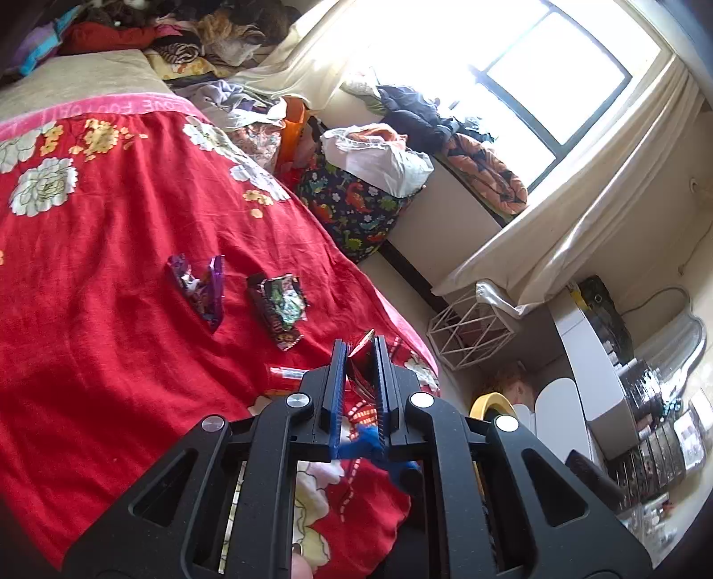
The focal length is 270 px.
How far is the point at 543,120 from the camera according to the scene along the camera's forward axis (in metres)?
1.456

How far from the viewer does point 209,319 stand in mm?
210

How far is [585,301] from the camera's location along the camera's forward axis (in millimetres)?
1065

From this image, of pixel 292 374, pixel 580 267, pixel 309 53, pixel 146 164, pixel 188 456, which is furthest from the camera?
pixel 309 53

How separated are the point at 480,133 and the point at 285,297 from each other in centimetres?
155.3

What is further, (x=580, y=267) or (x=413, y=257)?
(x=413, y=257)

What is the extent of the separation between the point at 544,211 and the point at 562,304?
45.5 cm

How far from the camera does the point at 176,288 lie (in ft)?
0.645

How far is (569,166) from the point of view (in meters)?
1.007

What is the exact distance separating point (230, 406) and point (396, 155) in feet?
3.538

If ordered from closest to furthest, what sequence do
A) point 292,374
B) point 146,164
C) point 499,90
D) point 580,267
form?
point 292,374 < point 146,164 < point 580,267 < point 499,90

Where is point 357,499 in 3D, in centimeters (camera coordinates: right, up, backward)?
(0.1, -19.0, -18.6)

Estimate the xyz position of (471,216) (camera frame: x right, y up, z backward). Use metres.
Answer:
(0.618, 0.361, -1.352)

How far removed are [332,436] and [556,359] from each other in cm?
178.4

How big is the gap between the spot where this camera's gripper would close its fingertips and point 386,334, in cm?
23.7

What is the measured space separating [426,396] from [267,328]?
0.678 feet

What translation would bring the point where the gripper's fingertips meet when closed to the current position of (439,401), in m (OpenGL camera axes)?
(0.026, -0.002, 0.054)

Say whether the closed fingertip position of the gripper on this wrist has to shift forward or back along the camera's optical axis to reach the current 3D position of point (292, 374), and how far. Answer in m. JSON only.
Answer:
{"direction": "forward", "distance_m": 0.088}

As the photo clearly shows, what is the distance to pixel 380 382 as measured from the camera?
8.9 cm

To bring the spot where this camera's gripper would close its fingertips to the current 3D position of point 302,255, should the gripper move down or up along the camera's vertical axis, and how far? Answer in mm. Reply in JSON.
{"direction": "up", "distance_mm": 70}

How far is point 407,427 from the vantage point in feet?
0.238

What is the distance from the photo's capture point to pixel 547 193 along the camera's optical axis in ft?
3.315

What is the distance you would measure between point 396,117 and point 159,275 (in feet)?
4.798

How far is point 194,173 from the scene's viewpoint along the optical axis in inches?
12.39

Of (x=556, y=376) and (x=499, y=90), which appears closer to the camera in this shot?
(x=556, y=376)

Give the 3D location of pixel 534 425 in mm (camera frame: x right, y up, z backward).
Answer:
(591, -470, -677)

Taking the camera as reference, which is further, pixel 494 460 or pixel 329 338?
pixel 329 338
